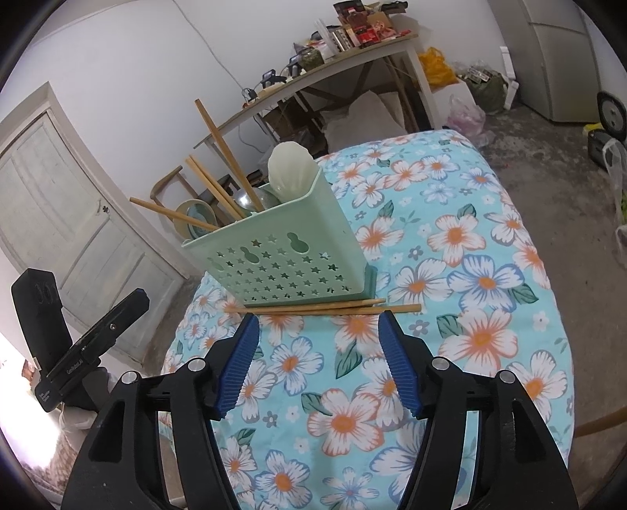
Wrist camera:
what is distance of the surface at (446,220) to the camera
9.7 inches
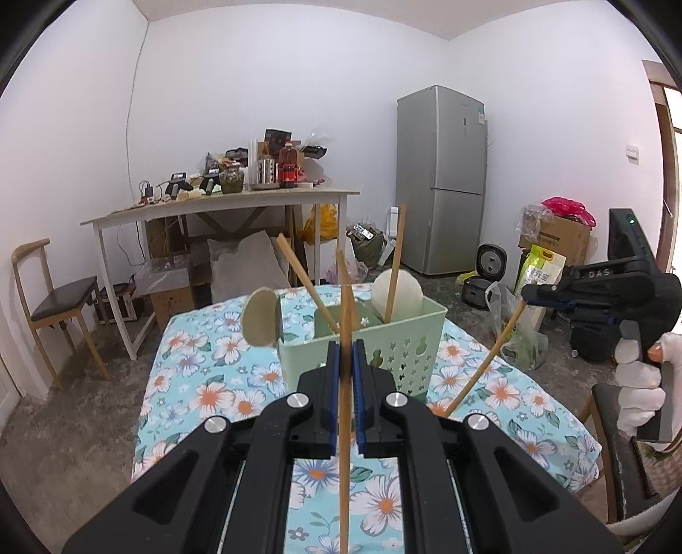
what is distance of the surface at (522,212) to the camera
54.4 inches
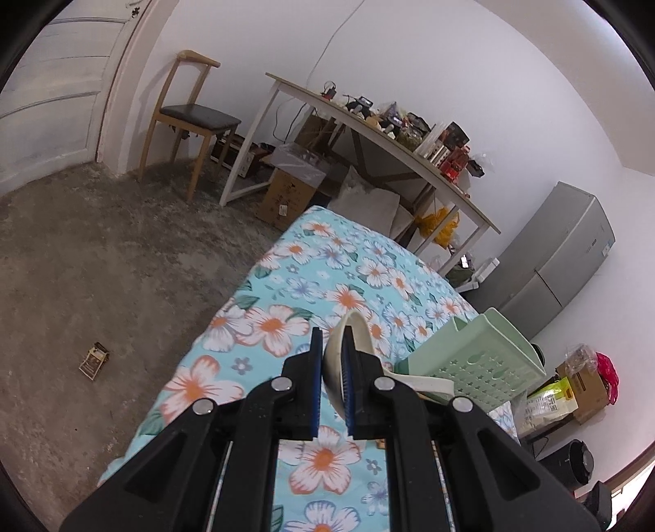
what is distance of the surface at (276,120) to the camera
66.7 inches
